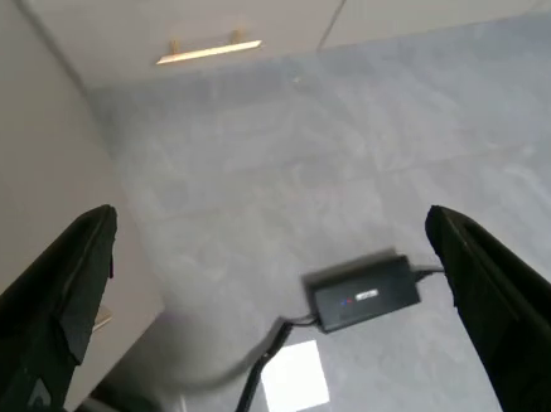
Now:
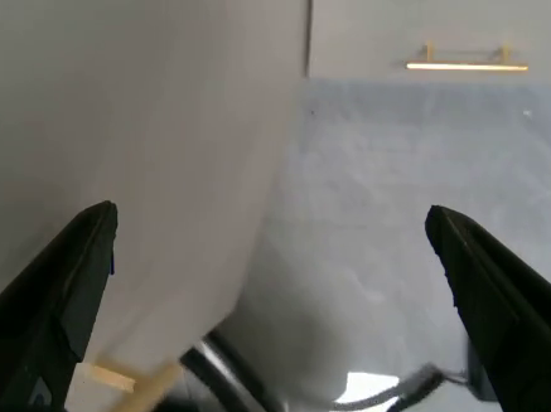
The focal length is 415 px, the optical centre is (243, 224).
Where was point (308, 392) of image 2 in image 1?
[182, 380]
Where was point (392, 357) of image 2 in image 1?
[246, 322]
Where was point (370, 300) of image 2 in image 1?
[212, 278]
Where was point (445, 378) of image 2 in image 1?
[293, 325]
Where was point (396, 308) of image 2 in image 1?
[237, 277]
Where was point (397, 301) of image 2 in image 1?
[237, 271]
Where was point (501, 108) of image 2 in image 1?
[275, 81]
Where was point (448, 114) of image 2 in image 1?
[233, 94]
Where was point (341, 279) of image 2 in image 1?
[181, 266]
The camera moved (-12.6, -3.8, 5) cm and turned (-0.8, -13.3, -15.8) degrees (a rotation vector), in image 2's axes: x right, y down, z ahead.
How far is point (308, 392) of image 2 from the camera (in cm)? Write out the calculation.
Same point in image 1: (182, 380)
Lens distortion: small
With the camera's turn undone = (182, 380) rotated by (0.8, 13.3, 15.8) degrees = (239, 362)
Parallax in x = 239 - 308 = -69 px
Pixels from centre = 239 - 243 = -4 px
Depth = (focal length * move right - pixels from centre * move ahead) / parallax = (415 * (-12.6) - (-4) * 5) / (-69) = (-5229 - (-20)) / (-69) = -5209 / (-69) = 75.5 cm
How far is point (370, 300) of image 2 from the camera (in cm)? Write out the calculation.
Same point in image 1: (212, 278)
Lens distortion: small
With the camera's turn undone = (212, 278) rotated by (0.8, 13.3, 15.8) degrees = (295, 275)
Parallax in x = 295 - 370 = -75 px
Pixels from centre = 295 - 243 = 52 px
Depth = (focal length * move right - pixels from centre * move ahead) / parallax = (415 * (-12.6) - 52 * 5) / (-75) = (-5229 - 260) / (-75) = -5489 / (-75) = 73.2 cm
